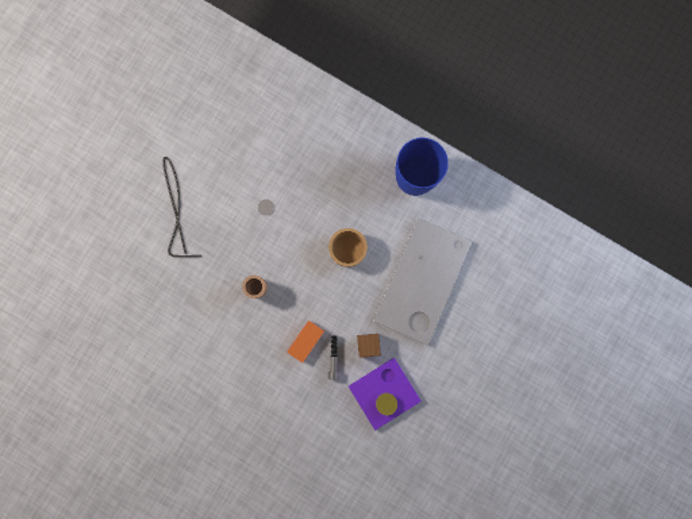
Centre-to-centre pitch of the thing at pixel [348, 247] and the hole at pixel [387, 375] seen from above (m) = 0.202
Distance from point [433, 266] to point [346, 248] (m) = 0.137
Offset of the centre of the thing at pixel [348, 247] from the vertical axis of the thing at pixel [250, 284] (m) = 0.152
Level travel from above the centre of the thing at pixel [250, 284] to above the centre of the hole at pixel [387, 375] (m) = 0.240
